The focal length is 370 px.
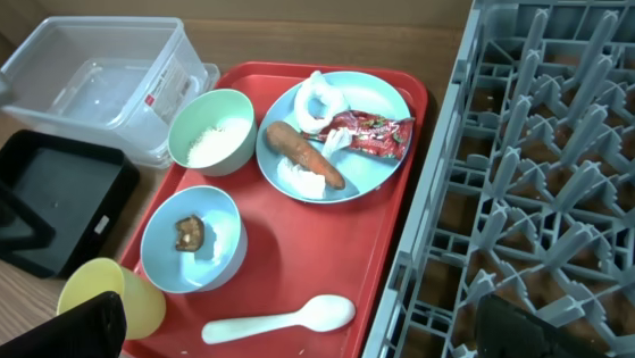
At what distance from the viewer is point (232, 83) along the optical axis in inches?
21.35

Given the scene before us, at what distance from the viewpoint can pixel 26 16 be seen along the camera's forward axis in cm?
78.3

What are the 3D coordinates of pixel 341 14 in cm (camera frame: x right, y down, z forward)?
(3.4, -24.0, 53.5)

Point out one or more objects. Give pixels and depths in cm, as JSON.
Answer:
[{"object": "dishwasher rack", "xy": [554, 143], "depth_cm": 37.6}]

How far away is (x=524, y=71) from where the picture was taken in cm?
35.0

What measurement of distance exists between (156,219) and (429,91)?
35.4 cm

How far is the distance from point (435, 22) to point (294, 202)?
30.4 centimetres

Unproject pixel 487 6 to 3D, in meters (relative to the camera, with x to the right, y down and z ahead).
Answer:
(0.180, -0.183, 0.395)

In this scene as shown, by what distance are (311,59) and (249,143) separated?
17.3 centimetres

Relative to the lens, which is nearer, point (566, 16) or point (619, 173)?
point (619, 173)

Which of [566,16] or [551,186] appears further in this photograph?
[566,16]

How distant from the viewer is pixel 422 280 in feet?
1.142

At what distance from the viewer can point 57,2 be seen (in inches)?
30.42

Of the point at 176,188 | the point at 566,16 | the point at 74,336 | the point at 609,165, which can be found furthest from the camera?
the point at 176,188

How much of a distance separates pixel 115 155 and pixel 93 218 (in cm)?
10.0

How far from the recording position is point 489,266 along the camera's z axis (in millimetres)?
338

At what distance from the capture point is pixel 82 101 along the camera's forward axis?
2.044ft

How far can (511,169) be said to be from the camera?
0.310 m
